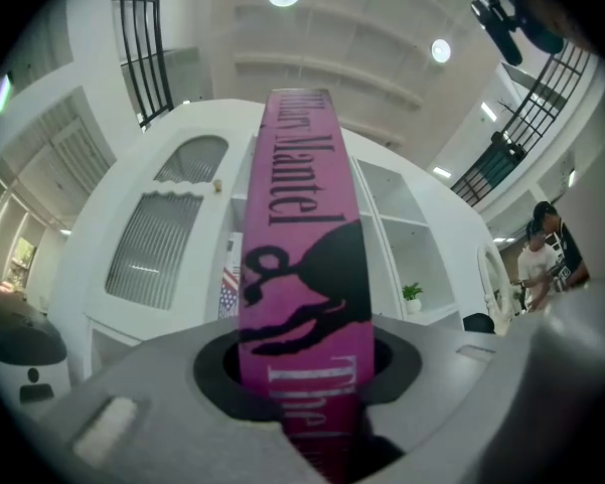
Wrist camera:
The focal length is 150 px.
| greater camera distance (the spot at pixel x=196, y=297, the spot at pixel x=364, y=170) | the spot at pixel x=364, y=170 |
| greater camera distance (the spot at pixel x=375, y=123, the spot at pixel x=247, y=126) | the spot at pixel x=375, y=123 |
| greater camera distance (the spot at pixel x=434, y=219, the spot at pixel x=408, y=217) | the spot at pixel x=434, y=219 |
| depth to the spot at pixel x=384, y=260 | 14.2 inches |
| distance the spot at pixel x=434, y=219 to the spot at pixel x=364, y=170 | 29.1 inches |
